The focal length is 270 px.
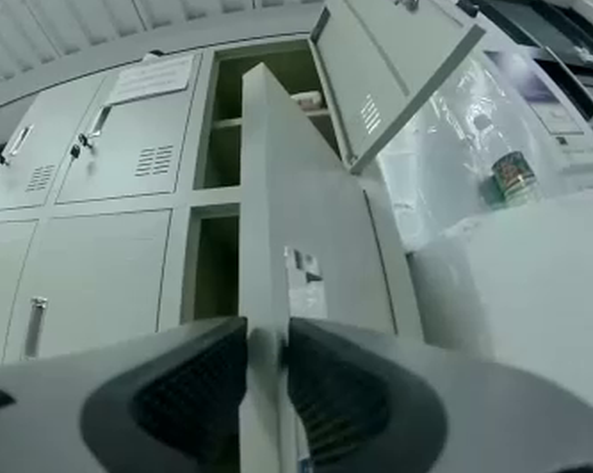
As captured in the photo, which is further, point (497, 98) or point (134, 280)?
point (497, 98)

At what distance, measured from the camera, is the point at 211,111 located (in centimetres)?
48.6

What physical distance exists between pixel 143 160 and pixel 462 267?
509mm

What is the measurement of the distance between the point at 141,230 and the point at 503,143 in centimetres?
67.8

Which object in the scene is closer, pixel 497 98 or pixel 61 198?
pixel 61 198

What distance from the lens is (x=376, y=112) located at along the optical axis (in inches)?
13.61

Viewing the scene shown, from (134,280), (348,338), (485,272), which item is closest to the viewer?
(348,338)

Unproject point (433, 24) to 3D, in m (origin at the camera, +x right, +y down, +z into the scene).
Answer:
(0.170, -0.239, 0.238)

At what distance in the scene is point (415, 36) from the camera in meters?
0.266

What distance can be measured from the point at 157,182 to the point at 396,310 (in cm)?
39.8

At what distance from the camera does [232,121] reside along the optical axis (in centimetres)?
51.9

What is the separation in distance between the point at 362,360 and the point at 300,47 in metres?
0.697

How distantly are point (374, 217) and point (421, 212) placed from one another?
114mm

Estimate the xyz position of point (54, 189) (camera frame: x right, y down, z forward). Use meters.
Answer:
(-0.476, -0.074, 0.400)

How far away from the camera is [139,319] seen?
320 mm

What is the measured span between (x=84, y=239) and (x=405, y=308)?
0.480 meters

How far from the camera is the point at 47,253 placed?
35.1 cm

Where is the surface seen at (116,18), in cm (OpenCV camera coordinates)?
(-112.0, -133.6, 109.5)

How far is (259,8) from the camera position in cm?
125.0

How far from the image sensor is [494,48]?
124.6 cm

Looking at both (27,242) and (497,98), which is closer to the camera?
(27,242)

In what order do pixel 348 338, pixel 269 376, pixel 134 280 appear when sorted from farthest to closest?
1. pixel 134 280
2. pixel 269 376
3. pixel 348 338

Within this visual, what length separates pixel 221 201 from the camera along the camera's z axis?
38.2 centimetres
